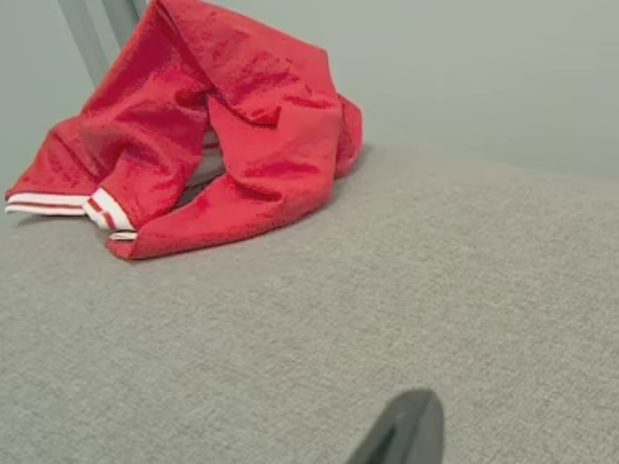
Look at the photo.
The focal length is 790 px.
real distance the garment located at (195,129) to point (311,36): 49.9 cm
depth at point (377,275): 38.1 cm
the garment located at (195,129) distance from lens: 52.8 cm
more distant: point (492,368) or point (105,37): point (105,37)
est. distance point (105,37) to point (71,349): 80.7 cm
point (613,135) distance to camera: 73.9 cm
point (71,349) depth value: 39.5 cm
point (311,36) depth value: 99.4 cm
